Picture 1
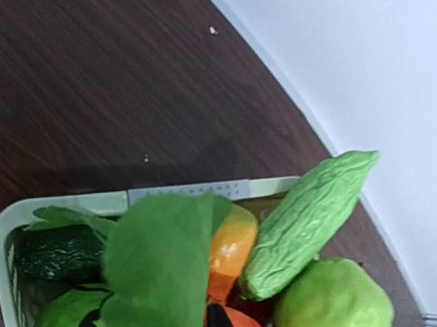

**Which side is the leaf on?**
left

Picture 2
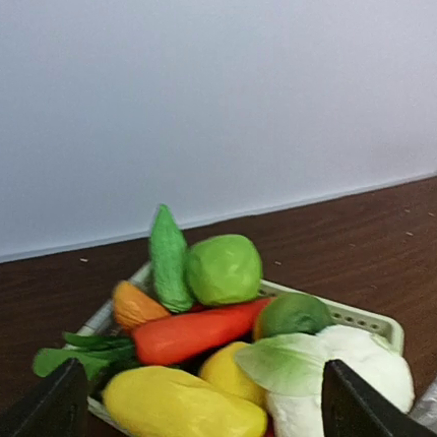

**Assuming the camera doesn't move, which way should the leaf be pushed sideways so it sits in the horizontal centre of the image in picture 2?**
left

